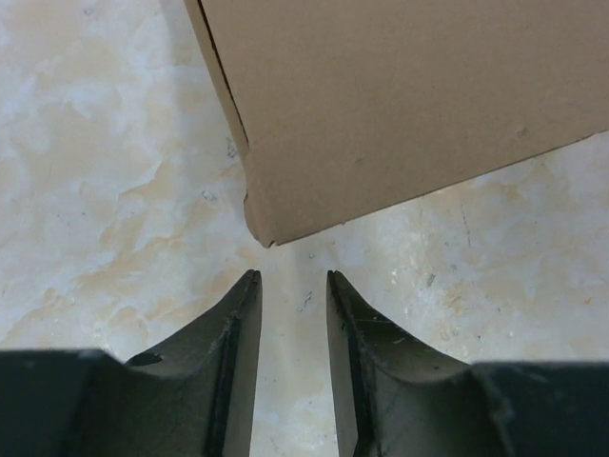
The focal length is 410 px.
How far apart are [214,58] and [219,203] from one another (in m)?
0.071

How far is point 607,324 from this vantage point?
207mm

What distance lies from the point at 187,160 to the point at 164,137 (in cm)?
1.6

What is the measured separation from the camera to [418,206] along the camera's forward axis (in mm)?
204

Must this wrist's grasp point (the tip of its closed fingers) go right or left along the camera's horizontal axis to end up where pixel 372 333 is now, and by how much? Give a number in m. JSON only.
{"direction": "right", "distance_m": 0.019}

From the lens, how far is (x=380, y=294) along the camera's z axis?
200 mm

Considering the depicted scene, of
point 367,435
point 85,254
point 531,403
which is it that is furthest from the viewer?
point 85,254

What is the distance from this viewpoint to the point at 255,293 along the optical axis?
0.124 metres

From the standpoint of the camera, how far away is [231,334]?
88 mm

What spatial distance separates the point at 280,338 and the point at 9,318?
0.127 metres

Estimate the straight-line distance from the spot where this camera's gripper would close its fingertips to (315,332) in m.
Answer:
0.057

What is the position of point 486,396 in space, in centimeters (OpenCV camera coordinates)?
(1.5, 1.4, 3.4)

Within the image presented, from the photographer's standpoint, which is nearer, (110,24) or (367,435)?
(367,435)

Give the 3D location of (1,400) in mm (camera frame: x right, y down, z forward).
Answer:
(-23, 13, 30)

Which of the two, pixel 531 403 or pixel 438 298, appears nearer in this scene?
pixel 531 403

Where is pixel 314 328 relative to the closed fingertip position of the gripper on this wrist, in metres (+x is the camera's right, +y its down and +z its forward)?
(0.009, 0.029, 0.047)

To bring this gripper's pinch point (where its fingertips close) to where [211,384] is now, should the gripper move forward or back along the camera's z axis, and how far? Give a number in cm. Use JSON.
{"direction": "back", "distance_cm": 8.8}

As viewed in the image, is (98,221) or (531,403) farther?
(98,221)

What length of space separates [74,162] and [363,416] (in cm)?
18.3

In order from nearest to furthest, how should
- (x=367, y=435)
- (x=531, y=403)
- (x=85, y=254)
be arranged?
(x=531, y=403) < (x=367, y=435) < (x=85, y=254)

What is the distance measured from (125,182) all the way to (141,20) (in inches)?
3.20

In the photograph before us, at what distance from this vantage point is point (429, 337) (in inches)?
7.89

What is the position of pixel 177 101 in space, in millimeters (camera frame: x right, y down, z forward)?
(-62, -62, 199)

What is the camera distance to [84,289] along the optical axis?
0.621 ft

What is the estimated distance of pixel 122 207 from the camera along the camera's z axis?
0.634 feet

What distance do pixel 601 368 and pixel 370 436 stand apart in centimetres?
4.2

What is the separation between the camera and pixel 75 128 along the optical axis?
0.636ft
